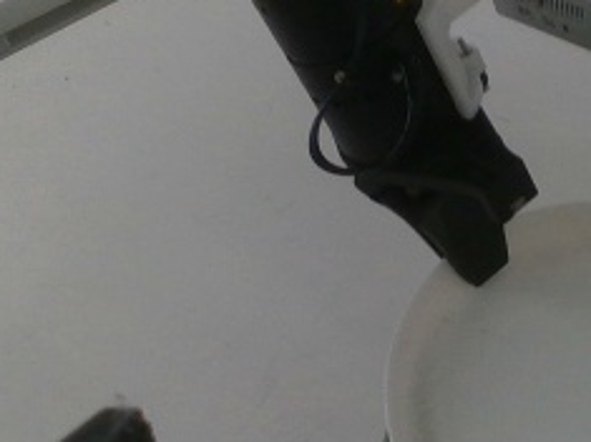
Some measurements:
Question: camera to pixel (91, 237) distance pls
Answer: It's 26 in away.

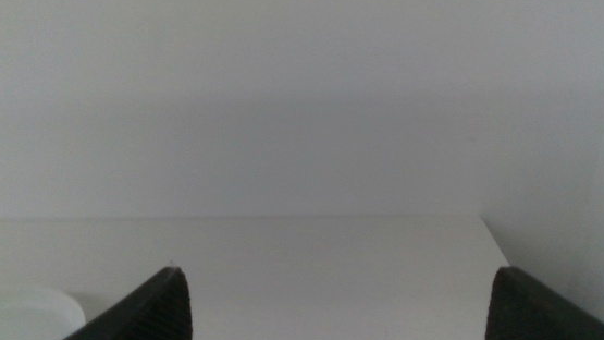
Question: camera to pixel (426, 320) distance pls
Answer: It's 19 in away.

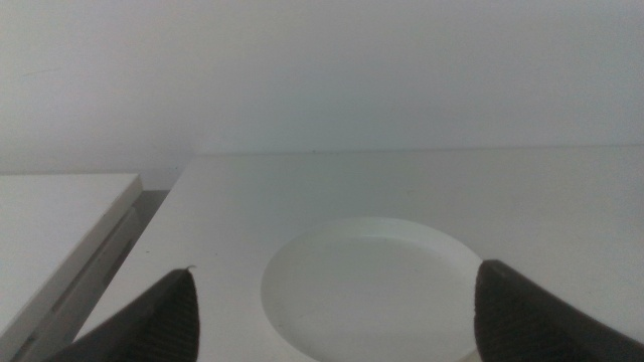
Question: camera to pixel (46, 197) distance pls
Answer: It's 22 in away.

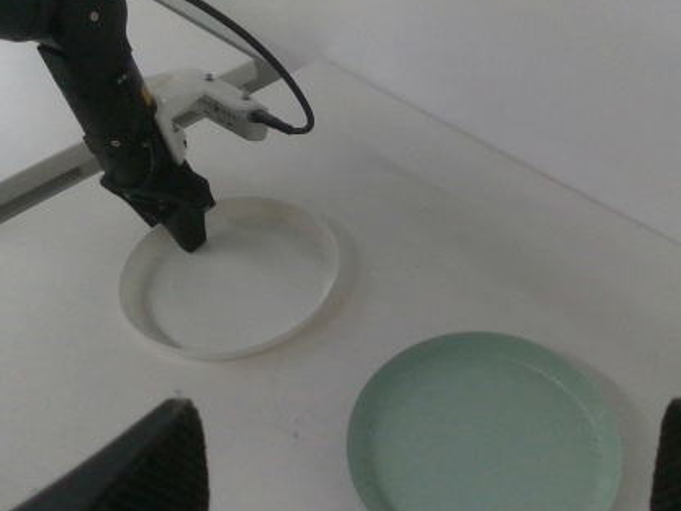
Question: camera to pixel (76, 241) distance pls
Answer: It's 28 in away.

